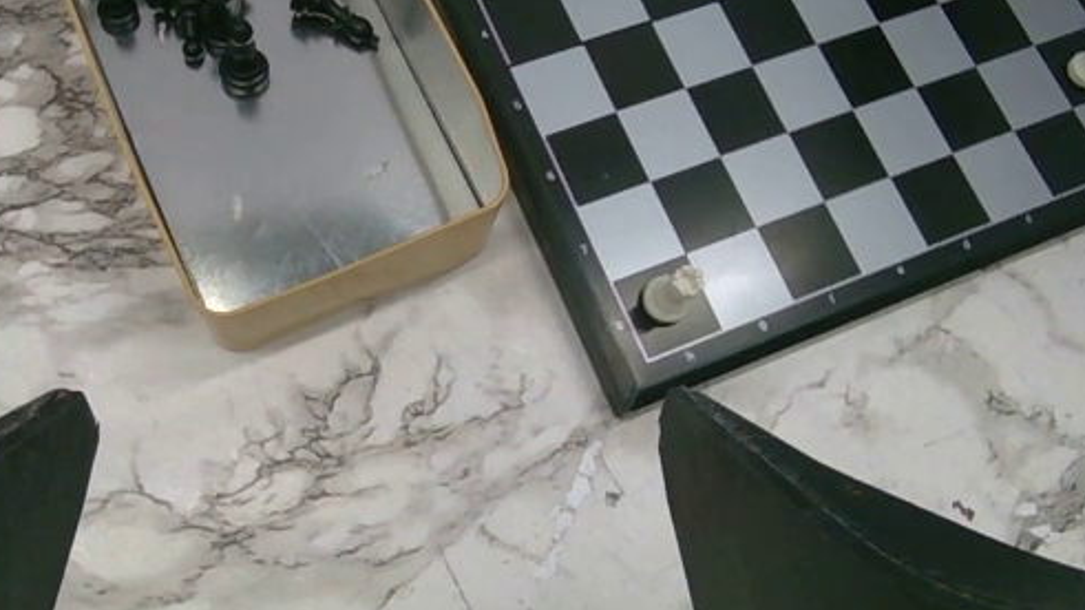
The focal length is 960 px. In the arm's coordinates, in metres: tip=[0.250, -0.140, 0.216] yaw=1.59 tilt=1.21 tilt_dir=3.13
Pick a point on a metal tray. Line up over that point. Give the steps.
Metal tray: pixel (323, 188)
Going straight down, the gripper lands at: (341, 531)
Offset right in the picture ≈ -0.010 m
Offset up in the picture ≈ 0.128 m
Picture right, in the arm's axes = (cos(yaw), sin(yaw)) = (cos(1.59), sin(1.59)) = (-0.019, 1.000)
Picture up, in the arm's axes = (-sin(yaw), cos(yaw)) = (-1.000, -0.019)
Move = offset right · picture right + offset up · picture up = -0.010 · (-0.019, 1.000) + 0.128 · (-1.000, -0.019) = (-0.128, -0.012) m
Goal = tip + move = (0.250, -0.140) + (-0.128, -0.012) = (0.122, -0.152) m
Distance to move = √((-0.128)² + (-0.012)²) = 0.129 m
Already lined up (within 0.02 m)? 0.129 ≥ 0.02, so no
